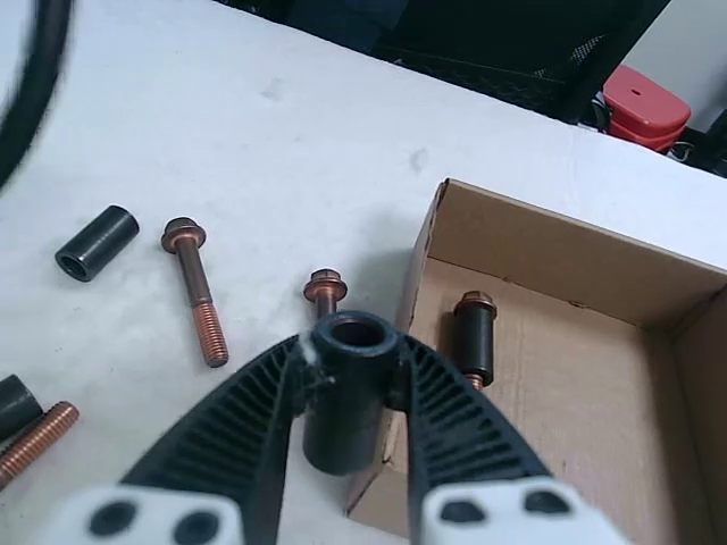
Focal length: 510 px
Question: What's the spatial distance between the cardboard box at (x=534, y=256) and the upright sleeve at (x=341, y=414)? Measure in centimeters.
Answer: Straight line: 23.3cm.

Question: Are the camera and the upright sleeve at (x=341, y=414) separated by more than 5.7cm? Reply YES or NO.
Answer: YES

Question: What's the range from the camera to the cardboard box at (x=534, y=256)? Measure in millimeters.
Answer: That's 327mm.

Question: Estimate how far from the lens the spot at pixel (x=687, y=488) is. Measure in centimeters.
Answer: Maybe 28.2cm.

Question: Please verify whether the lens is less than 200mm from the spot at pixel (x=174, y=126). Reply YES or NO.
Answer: NO

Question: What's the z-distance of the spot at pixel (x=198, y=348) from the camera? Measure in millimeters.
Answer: It's about 264mm away.

